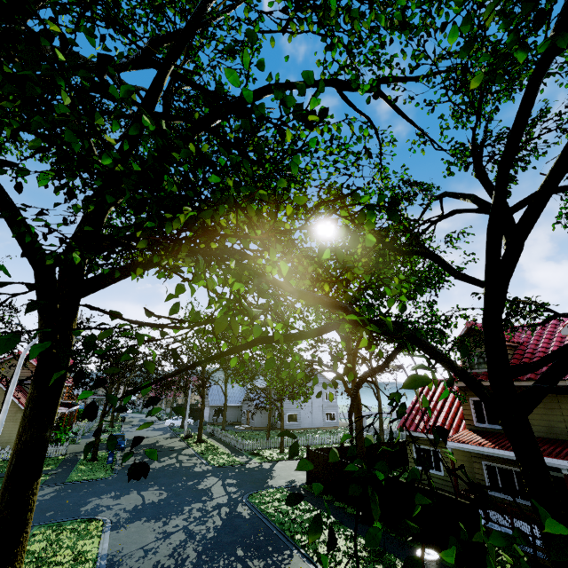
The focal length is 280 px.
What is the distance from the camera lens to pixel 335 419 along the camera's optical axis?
45.9 metres

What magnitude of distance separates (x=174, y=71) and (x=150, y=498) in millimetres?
21065

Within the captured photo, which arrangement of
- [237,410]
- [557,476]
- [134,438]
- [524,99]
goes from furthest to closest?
[237,410]
[557,476]
[524,99]
[134,438]

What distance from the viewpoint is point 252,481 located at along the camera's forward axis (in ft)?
65.0

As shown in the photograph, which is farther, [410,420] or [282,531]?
[410,420]

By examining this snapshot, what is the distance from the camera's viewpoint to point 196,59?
46.6 feet

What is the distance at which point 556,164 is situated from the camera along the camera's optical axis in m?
6.65

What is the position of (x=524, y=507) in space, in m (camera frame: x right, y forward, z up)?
(10.79, 12.72, -10.00)

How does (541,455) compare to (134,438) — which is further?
(541,455)

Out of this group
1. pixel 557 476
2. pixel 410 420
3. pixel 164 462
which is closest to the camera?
pixel 557 476

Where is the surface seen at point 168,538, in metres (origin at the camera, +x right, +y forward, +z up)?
(-4.94, 12.11, -10.84)

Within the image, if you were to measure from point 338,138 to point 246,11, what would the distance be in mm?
5056

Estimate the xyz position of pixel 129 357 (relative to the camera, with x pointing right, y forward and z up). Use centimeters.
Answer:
(-135, 248, -64)

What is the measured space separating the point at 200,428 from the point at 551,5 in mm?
39175

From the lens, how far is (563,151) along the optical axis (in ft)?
21.6

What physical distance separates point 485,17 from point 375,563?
48.9 feet

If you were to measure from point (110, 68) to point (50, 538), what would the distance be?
17.7 meters

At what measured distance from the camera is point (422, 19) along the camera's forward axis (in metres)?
7.43

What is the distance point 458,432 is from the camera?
49.3ft

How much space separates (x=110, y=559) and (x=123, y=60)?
57.4ft

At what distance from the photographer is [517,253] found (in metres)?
7.32

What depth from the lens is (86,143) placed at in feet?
8.46

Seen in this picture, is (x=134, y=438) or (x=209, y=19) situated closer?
(x=134, y=438)
